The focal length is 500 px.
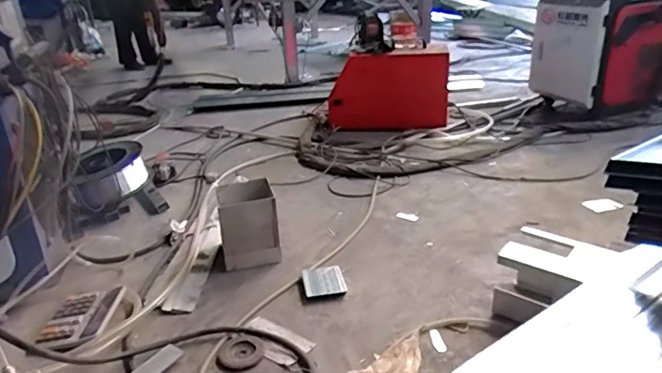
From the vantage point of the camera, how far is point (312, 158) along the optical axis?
6.944 feet

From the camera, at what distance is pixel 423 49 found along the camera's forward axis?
2.34 meters

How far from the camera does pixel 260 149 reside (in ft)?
7.32

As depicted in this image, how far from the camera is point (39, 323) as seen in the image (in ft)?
3.90

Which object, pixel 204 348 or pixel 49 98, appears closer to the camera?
pixel 204 348

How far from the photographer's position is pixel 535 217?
5.135ft

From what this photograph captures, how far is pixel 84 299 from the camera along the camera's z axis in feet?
3.92

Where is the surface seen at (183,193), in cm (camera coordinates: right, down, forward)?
(-54.7, 2.4, 183.8)

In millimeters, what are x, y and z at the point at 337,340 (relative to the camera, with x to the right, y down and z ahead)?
(14, 332, 1067)

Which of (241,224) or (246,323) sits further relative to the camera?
(241,224)

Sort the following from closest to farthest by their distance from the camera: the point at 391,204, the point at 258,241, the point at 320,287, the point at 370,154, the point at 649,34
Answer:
the point at 320,287 → the point at 258,241 → the point at 391,204 → the point at 370,154 → the point at 649,34

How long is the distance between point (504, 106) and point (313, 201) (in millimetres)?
1554

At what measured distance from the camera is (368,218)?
5.211 feet

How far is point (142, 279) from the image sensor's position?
1.34 metres

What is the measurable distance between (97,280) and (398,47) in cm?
166.8

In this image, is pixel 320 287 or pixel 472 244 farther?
pixel 472 244

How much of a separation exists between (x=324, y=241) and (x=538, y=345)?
0.87 metres

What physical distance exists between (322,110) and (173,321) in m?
1.72

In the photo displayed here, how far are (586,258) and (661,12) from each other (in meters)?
1.87

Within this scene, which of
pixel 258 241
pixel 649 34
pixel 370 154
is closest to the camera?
pixel 258 241

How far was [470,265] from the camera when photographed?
1298mm

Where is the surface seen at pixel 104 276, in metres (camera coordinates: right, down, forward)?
(-0.608, 0.241, 1.332)

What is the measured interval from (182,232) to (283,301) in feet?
1.58
